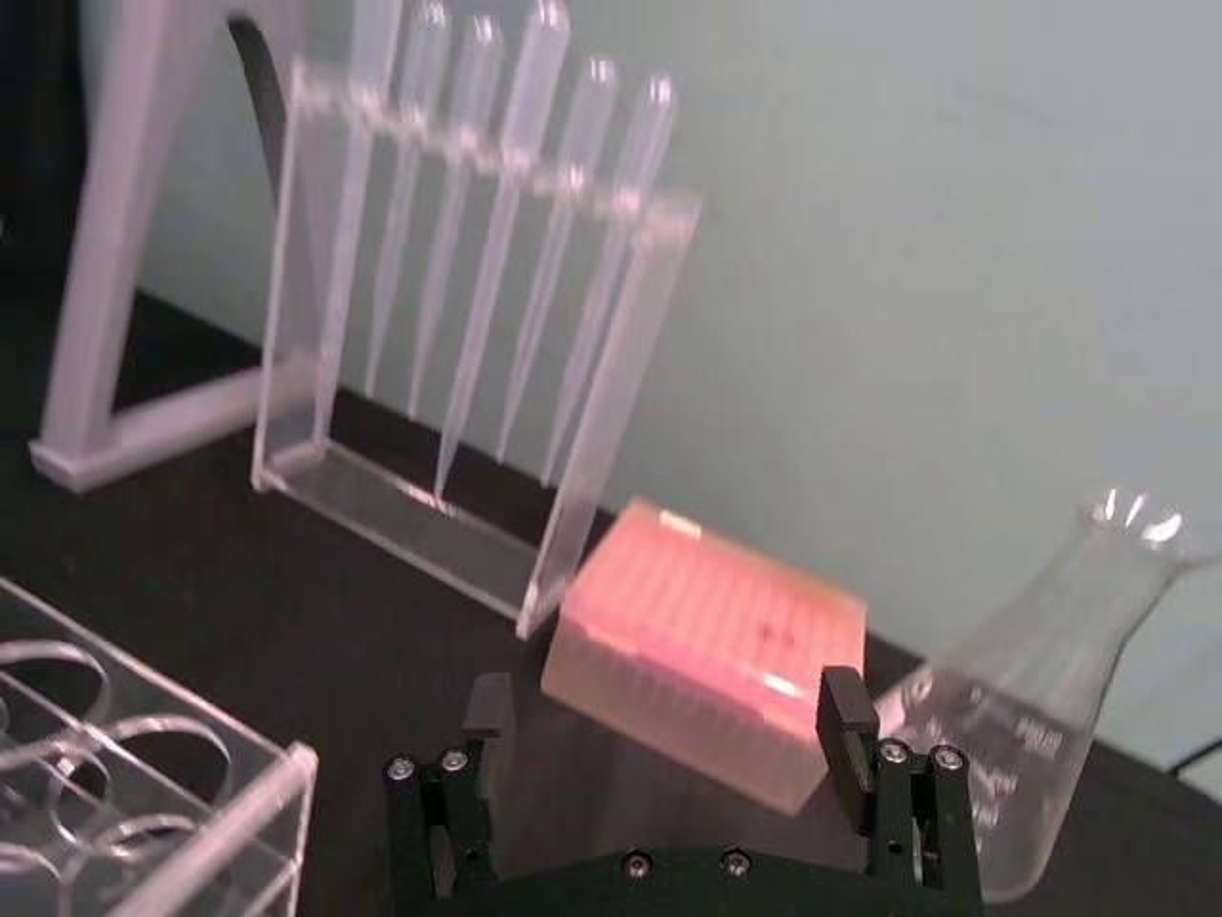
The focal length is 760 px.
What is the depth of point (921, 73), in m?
0.546
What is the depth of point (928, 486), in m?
0.656
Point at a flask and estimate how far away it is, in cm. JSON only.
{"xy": [1041, 726], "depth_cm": 25.4}
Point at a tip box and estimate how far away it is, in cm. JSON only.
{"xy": [707, 633], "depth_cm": 28.5}
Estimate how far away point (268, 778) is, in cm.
15.5
